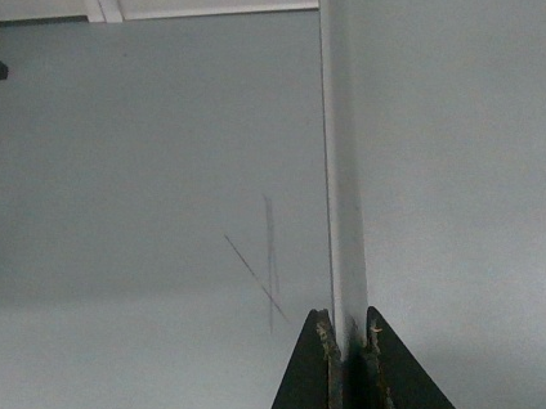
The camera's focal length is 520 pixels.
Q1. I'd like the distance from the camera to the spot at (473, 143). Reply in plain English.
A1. Its depth is about 117 mm.

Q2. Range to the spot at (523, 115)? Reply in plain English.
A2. It's 118 mm away.

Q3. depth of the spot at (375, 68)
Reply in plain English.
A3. Approximately 129 mm.

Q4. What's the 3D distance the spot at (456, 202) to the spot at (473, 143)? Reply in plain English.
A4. I'd say 15 mm.

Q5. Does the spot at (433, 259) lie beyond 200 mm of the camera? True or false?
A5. false

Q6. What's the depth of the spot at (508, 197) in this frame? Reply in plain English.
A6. 112 mm from the camera.

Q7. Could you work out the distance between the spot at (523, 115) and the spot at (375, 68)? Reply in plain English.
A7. approx 36 mm

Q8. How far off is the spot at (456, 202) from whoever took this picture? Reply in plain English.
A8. That's 112 mm.

